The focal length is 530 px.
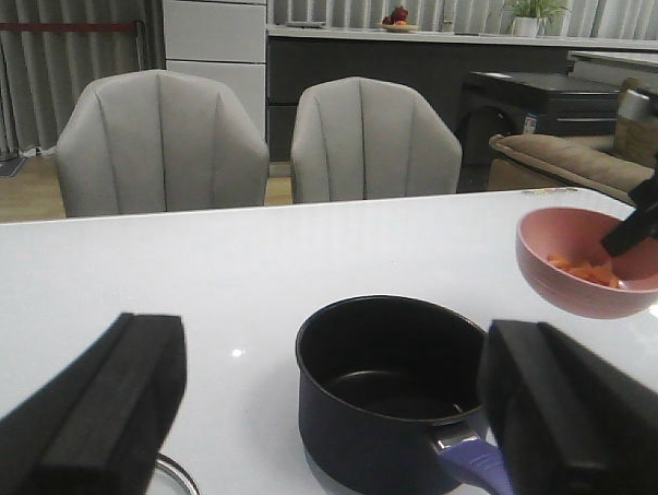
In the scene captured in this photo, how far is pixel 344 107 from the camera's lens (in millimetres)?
1425

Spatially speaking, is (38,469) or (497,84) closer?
(38,469)

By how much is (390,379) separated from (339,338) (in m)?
0.069

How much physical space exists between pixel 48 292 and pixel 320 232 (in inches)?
15.68

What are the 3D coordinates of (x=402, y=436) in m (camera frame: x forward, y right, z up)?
(0.374, 0.050, -0.129)

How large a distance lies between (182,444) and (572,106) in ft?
6.586

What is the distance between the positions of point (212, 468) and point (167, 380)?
381 mm

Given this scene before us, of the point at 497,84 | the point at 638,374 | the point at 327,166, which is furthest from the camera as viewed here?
the point at 497,84

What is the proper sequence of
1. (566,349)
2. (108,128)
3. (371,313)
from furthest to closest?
(108,128) → (371,313) → (566,349)

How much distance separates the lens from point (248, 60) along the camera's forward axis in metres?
3.005

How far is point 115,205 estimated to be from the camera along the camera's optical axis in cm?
128.6

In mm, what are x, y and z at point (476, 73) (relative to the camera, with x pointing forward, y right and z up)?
(2345, 650, 766)

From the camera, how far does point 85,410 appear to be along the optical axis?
0.246ft

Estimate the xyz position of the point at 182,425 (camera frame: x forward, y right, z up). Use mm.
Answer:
(472, -126, -153)

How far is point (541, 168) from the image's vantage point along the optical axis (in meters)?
1.760

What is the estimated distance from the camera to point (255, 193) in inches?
51.99

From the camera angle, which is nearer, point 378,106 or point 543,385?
point 543,385

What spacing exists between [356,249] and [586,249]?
36.2 cm

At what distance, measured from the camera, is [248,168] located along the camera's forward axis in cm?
130.7

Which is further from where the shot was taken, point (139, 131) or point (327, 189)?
point (327, 189)

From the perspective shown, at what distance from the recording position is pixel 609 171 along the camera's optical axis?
1578 mm

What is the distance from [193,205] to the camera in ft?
4.496

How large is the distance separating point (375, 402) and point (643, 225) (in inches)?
11.35
